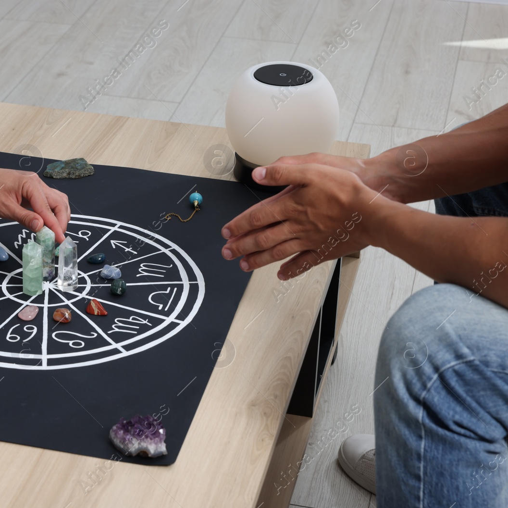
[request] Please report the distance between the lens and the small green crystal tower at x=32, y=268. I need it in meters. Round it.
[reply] Roughly 1.5 m from the viewpoint.
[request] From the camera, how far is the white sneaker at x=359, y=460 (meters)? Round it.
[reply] Looks like 1.7 m.
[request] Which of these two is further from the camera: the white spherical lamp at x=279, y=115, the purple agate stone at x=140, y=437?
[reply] The white spherical lamp is the more distant one.
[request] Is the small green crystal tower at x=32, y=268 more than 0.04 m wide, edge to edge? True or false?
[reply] False
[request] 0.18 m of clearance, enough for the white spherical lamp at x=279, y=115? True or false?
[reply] True
